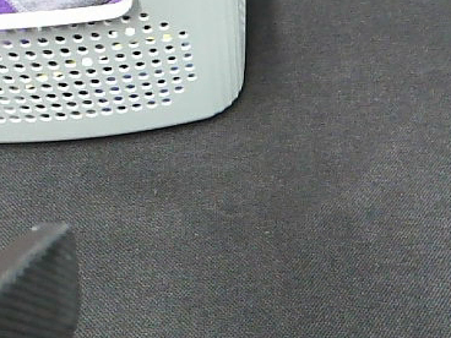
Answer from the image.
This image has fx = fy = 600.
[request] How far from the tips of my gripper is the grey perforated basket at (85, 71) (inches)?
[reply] 11.1
